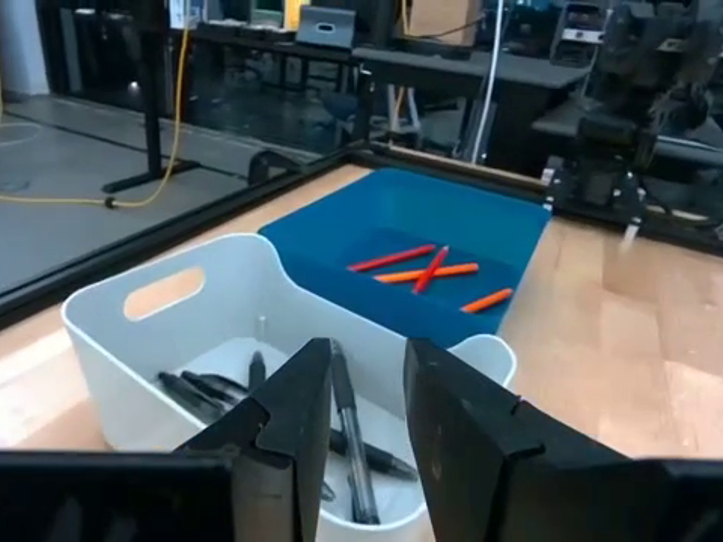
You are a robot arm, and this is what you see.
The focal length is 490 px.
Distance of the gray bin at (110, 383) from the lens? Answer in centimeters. 21.1 cm
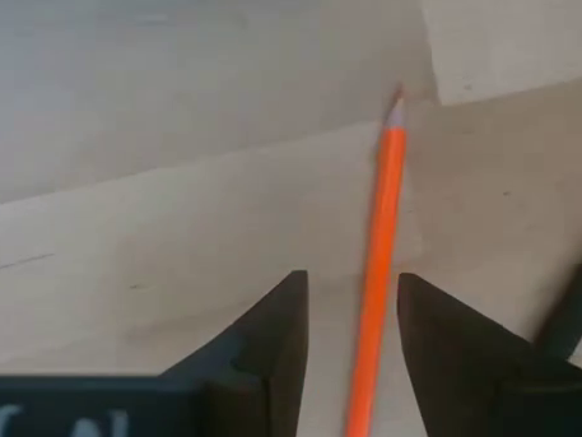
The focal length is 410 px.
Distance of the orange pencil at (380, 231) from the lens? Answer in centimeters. 13.4 cm
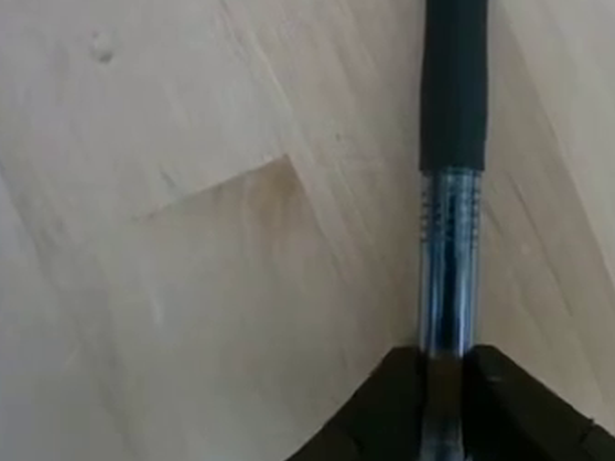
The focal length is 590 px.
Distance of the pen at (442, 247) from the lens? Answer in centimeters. 9.7 cm
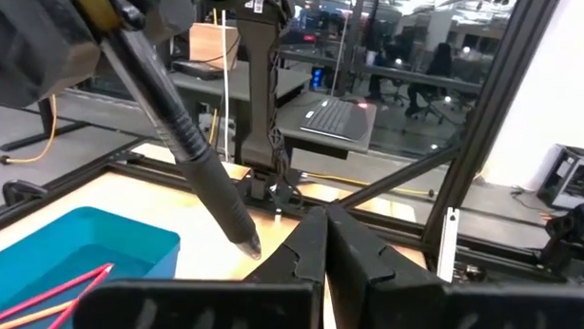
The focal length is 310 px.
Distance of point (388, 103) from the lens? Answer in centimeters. 344.6 cm
